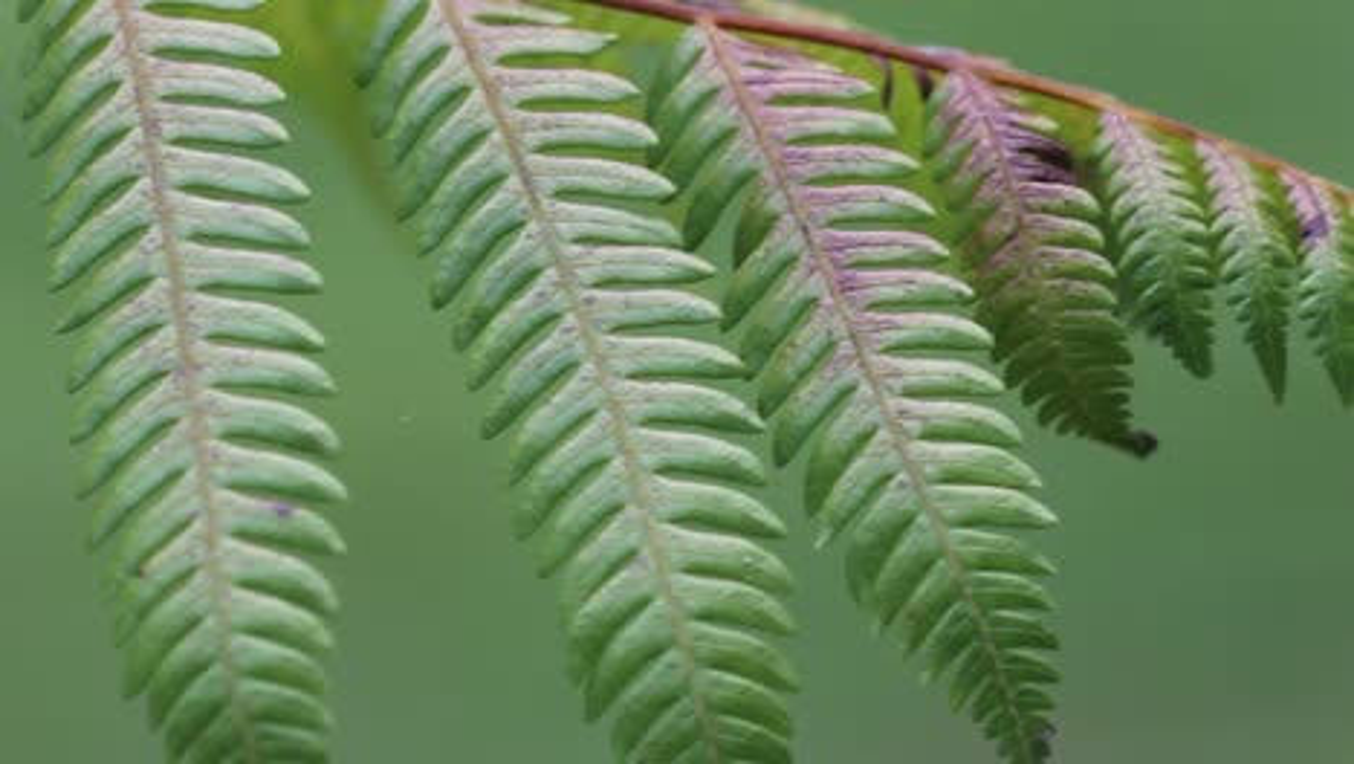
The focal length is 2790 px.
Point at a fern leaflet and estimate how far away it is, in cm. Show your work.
Location: (1034, 259)
Edges: (961, 70), (1106, 441)
Apparent span = √((1106 − 961)² + (441 − 70)²) = 398 px
Actual span ≈ 3.9 cm
Depth = focal length × actual span ÷ apparent span = 2790 × 3.9 ÷ 398 = 27.3 cm
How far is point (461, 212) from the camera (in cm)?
26.3
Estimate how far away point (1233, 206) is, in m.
0.277
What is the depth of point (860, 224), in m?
0.269
